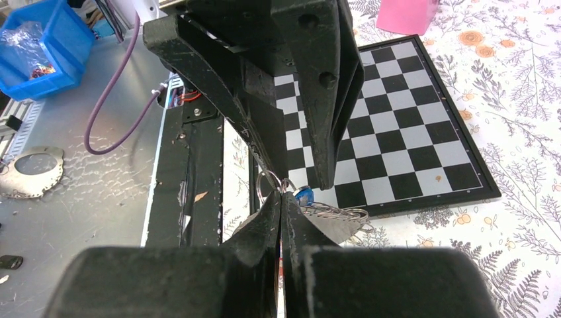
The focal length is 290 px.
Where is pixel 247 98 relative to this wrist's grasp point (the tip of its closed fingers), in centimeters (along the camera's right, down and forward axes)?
(-2.0, -5.4, 1.2)

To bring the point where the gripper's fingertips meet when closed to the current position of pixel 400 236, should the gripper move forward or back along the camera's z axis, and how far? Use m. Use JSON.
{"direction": "forward", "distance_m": 0.213}

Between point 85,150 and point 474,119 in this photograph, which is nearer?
point 474,119

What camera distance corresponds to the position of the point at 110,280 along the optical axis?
0.102 feet

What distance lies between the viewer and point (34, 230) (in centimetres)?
49.5

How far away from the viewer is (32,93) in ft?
2.177

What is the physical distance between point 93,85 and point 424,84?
0.715 metres

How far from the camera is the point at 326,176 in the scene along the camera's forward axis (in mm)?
172

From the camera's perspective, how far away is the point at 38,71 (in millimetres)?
680

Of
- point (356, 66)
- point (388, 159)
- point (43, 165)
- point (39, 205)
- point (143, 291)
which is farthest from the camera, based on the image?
point (43, 165)

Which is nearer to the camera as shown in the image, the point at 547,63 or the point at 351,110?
the point at 351,110

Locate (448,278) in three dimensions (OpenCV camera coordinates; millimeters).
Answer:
(18, 13, 31)

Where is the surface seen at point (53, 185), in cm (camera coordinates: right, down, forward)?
(-43.6, 4.3, 53.6)

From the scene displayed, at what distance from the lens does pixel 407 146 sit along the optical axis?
0.400 meters

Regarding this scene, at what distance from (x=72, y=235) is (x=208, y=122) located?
29.5 cm

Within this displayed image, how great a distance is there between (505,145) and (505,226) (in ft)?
0.388

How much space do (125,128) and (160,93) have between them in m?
0.103

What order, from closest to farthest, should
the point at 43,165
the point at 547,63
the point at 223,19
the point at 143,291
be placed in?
the point at 143,291 → the point at 223,19 → the point at 547,63 → the point at 43,165

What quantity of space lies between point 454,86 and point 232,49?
433 mm

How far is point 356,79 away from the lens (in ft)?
0.584

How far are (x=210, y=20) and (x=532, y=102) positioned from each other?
1.614 feet

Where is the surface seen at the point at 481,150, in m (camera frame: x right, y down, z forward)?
(0.277, -0.016, 0.395)

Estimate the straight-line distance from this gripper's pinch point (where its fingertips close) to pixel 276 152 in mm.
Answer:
45

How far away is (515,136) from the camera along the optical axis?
395 millimetres

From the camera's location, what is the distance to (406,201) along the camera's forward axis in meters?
0.363

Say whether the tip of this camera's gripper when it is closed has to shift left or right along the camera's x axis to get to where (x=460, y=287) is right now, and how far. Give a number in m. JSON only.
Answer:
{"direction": "right", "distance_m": 0.020}

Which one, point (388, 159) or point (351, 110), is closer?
point (351, 110)
